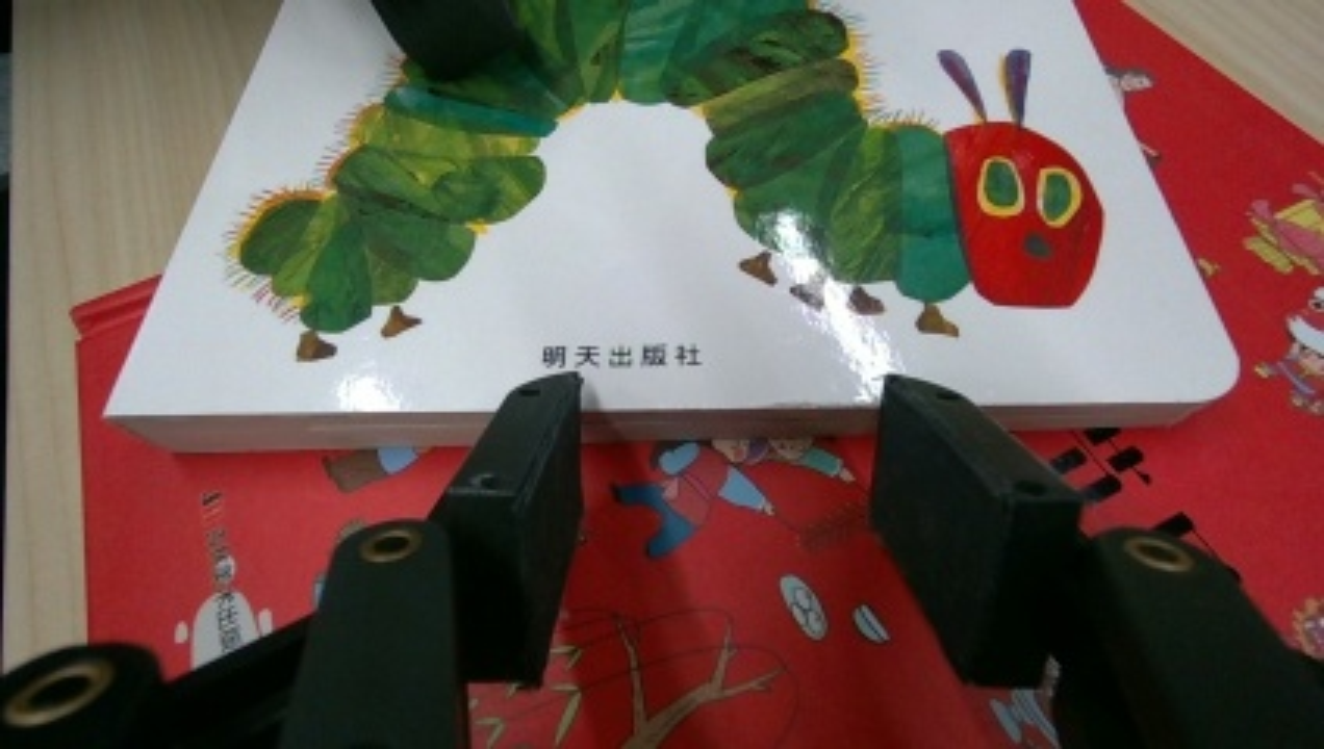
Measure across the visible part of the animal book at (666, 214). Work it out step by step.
Actual size ≈ 15.8 cm
Endpoints: (187, 227), (1164, 202)
Apparent size = √((1164 − 187)² + (227 − 202)²) = 977 px
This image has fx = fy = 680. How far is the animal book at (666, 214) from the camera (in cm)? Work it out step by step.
Distance from the camera = focal length × actual size / apparent size = 680 × 15.8 / 977 = 11.0 cm
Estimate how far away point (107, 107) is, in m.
0.181
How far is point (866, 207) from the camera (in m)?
0.107
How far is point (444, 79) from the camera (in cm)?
13.1
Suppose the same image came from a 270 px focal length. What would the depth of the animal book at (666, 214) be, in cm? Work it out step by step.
Distance from the camera = focal length × actual size / apparent size = 270 × 15.8 / 977 = 4.4 cm
